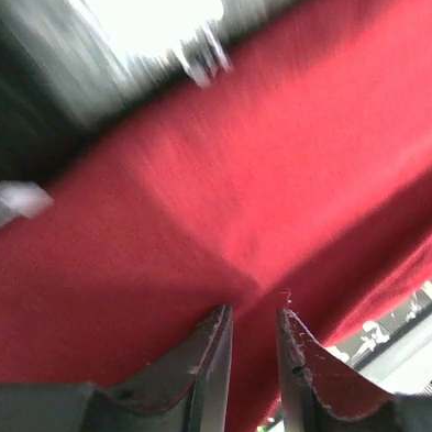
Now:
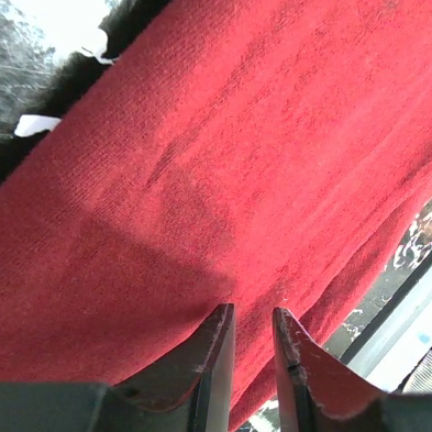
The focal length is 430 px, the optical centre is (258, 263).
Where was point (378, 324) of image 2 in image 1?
[423, 315]
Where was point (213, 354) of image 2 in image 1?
on the gripper
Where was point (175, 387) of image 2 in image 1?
on the gripper
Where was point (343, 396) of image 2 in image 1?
on the gripper
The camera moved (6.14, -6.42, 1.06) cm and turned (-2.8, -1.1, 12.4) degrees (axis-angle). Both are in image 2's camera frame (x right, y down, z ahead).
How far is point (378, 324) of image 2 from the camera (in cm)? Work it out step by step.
In image 1: (423, 315)
Lens distortion: small
Corrected for the turn = (423, 315) rotated by (2.8, 1.1, -12.4) degrees = (437, 257)
Disparity in y = 257 − 324 = -67 px
Pixels from centre = 257 − 263 = -6 px
Depth = (focal length × move down − pixels from centre × move ahead) ÷ disparity = (430 × (-6.42) − (-6) × 1.06) ÷ (-67) = (-2760.6 − (-6.36)) ÷ (-67) = -2754.24 ÷ (-67) = 41.1 cm
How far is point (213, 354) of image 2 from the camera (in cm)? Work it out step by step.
In image 1: it moves with the camera, so can't triangulate
Estimated depth ≈ 9.9 cm
